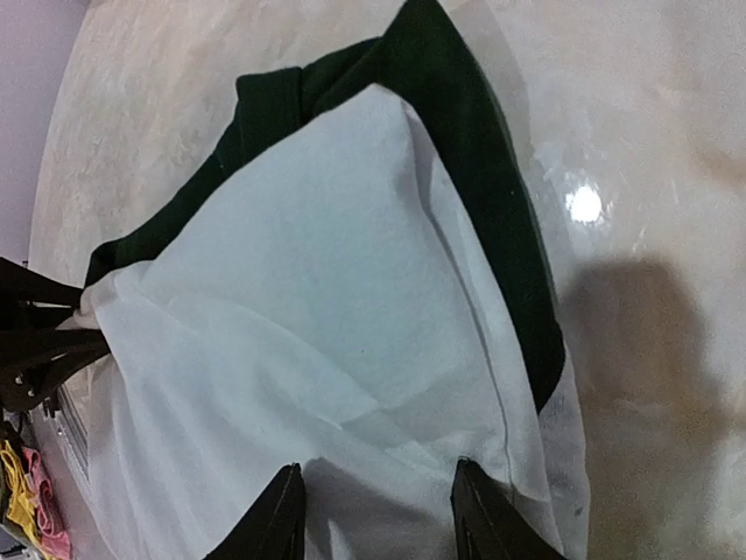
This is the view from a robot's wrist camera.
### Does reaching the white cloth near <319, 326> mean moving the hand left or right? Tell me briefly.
For the white cloth near <319, 326>, it's left.

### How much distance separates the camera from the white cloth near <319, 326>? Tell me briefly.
Somewhere near 4.5 inches.

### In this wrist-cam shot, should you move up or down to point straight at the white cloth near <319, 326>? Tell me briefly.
Head up to aim at the white cloth near <319, 326>.

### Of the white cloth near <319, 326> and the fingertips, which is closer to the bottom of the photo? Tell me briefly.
The fingertips are closer to the bottom edge than the white cloth near <319, 326>.

